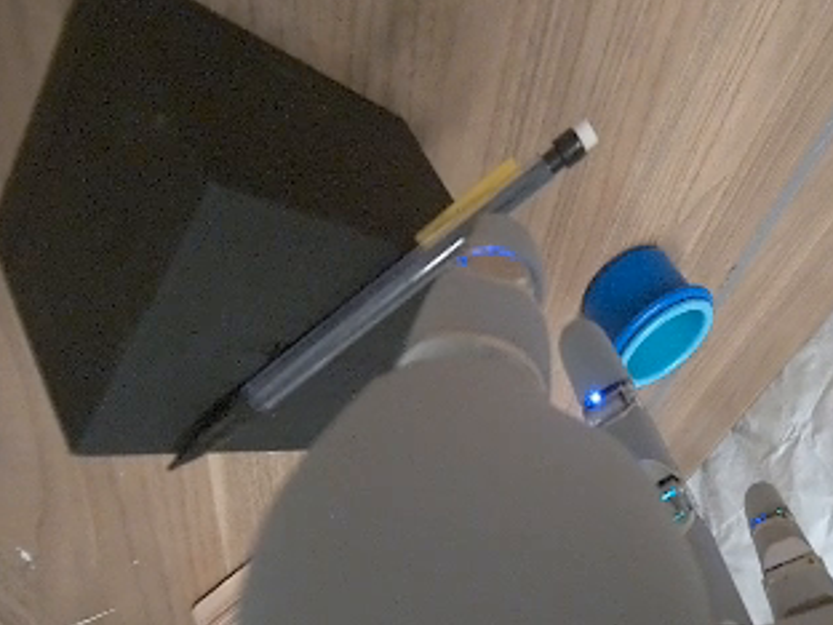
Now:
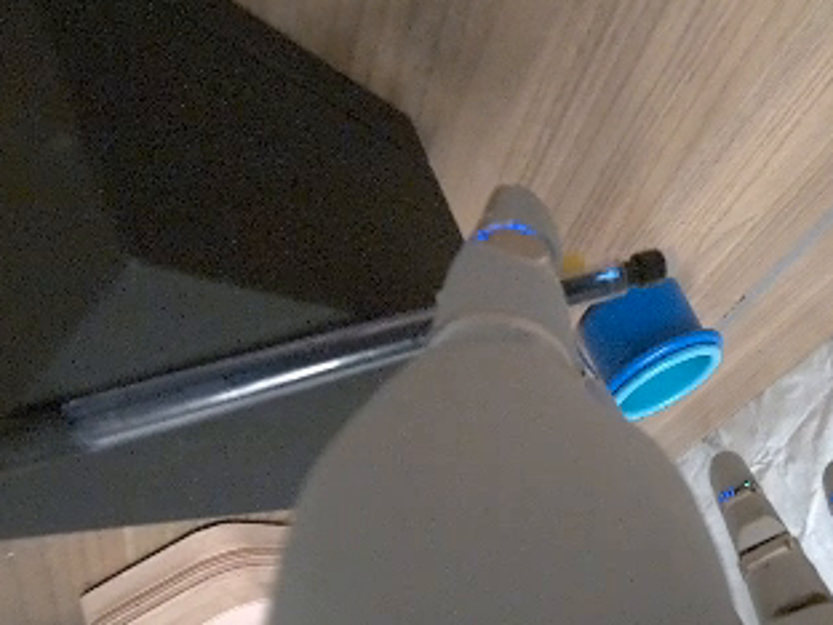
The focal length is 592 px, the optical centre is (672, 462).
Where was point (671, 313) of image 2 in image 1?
[660, 273]
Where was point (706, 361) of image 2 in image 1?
[699, 317]
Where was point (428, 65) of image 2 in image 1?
[411, 71]
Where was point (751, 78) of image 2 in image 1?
[687, 45]
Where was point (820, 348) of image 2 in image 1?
[830, 316]
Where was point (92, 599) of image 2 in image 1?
[201, 609]
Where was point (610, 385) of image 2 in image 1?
[613, 350]
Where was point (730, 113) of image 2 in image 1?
[675, 80]
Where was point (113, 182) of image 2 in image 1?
[193, 141]
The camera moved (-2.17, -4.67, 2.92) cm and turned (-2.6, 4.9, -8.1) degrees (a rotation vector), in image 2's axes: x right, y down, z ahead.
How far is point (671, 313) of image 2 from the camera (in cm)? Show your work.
Same point in image 1: (660, 273)
Lens distortion: small, but non-square pixels can throw off triangulation
Depth ≈ 32.0 cm
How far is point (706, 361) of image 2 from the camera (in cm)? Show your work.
Same point in image 1: (699, 317)
Lens distortion: small, but non-square pixels can throw off triangulation
Depth ≈ 35.3 cm
